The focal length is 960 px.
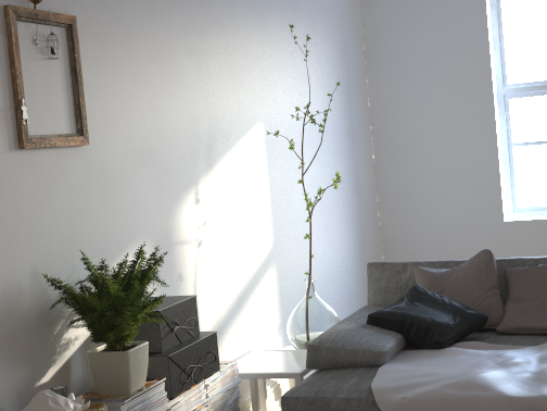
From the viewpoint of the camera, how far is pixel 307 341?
472 centimetres

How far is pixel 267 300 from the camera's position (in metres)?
5.08

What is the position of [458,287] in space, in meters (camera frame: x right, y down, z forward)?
(0.88, 0.39, 4.55)

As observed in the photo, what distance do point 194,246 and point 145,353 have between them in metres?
1.02

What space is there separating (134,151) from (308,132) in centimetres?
213

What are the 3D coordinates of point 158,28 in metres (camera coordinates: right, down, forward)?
(-0.49, -0.76, 4.15)

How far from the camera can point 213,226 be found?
4.53 meters

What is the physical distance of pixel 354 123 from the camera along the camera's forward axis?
6.77m

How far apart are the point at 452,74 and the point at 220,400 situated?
3770 mm

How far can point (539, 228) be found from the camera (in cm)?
676

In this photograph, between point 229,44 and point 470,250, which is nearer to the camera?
point 229,44

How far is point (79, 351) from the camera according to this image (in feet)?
11.3

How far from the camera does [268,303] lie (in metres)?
5.09

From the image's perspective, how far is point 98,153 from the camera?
3.64 metres

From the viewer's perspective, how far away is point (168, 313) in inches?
144

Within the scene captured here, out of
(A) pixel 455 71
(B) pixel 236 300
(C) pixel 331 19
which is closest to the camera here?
(B) pixel 236 300

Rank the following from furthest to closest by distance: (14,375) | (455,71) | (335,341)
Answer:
(455,71)
(335,341)
(14,375)

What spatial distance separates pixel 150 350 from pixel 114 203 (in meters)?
0.58

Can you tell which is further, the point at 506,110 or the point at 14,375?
the point at 506,110

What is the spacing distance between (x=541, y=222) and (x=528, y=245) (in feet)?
0.62

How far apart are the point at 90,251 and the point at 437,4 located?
414 centimetres

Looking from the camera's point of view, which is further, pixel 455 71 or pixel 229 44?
pixel 455 71

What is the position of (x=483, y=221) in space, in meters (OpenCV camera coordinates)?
(1.52, 0.11, 6.91)
